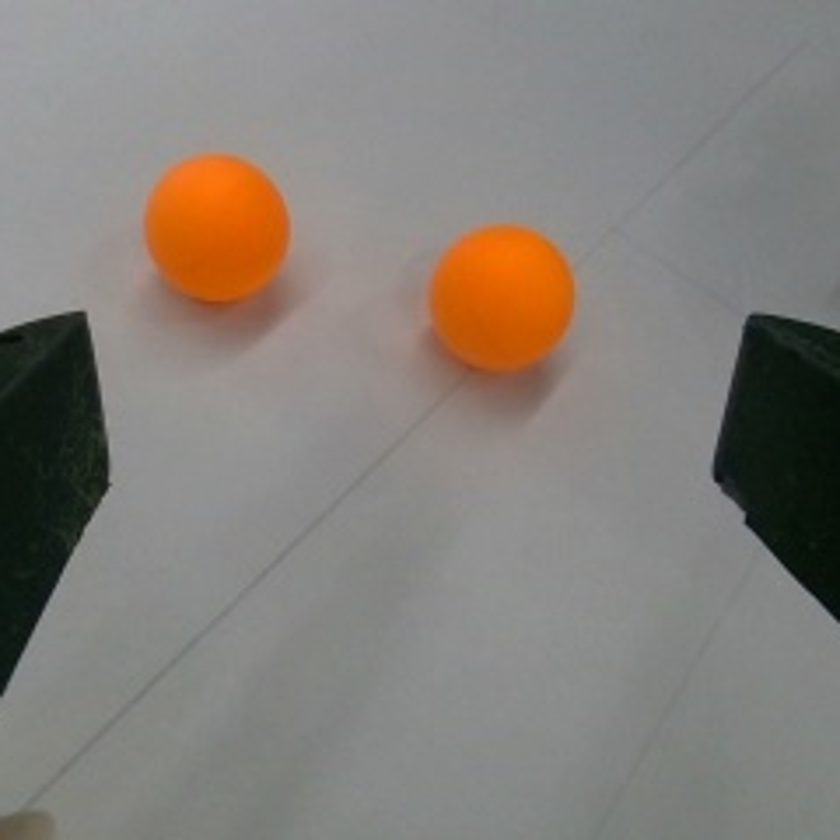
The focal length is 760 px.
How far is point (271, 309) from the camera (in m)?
0.225
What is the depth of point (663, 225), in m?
0.272
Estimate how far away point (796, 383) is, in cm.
8.6
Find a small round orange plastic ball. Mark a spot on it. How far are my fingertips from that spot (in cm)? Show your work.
Where the fingertips would meet: pixel (396, 387), depth ~ 10.8 cm
Small round orange plastic ball: pixel (218, 225), depth ~ 19.5 cm
Forward = object depth - fingertip depth = 19.5 - 10.8 = 8.7 cm
Right of the fingertips ~ -4.2 cm
Down from the fingertips ~ -4.5 cm
Distance = sqrt(forward**2 + right**2 + down**2) = sqrt(8.7**2 + (-4.2)**2 + (-4.5)**2) = 10.7 cm
